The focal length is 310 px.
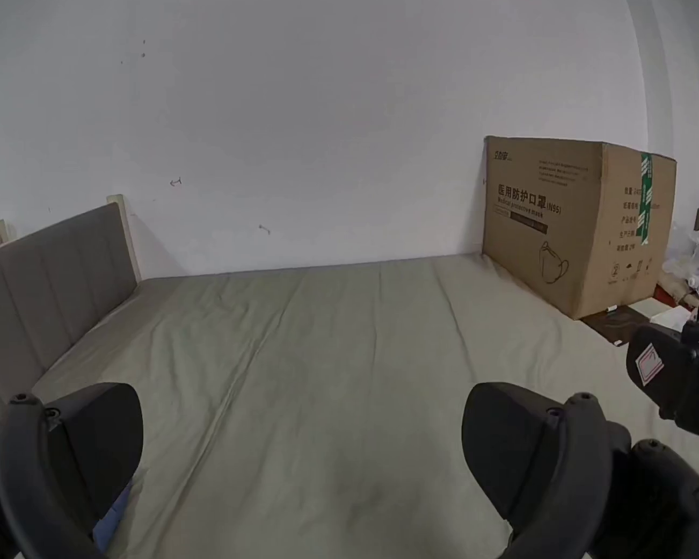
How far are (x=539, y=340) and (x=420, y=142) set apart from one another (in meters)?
0.803

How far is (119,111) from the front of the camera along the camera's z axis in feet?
2.723

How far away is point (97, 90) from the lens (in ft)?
2.513

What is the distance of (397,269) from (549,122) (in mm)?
1000

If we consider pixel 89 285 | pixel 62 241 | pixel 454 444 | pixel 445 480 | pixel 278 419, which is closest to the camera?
pixel 445 480

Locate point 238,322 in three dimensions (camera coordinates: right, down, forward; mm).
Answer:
(-307, 125, 809)

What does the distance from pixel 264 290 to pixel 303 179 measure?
0.431 m

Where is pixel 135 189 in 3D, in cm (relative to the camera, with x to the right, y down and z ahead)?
(-84.5, -34.6, 97.2)

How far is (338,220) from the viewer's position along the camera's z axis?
115.1 cm

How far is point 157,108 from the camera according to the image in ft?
2.829

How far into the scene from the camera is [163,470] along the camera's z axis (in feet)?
1.223

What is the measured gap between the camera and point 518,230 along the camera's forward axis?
100.7cm

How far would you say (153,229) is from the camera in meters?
1.051

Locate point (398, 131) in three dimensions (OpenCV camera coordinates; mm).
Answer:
(198, -544, 1046)

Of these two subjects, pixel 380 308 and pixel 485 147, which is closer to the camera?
pixel 380 308

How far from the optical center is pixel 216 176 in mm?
1014

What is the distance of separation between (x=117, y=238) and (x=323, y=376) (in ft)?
3.109

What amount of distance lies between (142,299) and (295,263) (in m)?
0.606

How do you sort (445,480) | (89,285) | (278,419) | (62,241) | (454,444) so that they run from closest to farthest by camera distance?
(445,480), (454,444), (278,419), (62,241), (89,285)

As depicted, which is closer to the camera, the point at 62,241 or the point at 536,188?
the point at 62,241

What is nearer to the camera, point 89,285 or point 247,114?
point 89,285

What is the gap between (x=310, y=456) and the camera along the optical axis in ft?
1.448

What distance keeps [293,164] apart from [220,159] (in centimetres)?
27.6
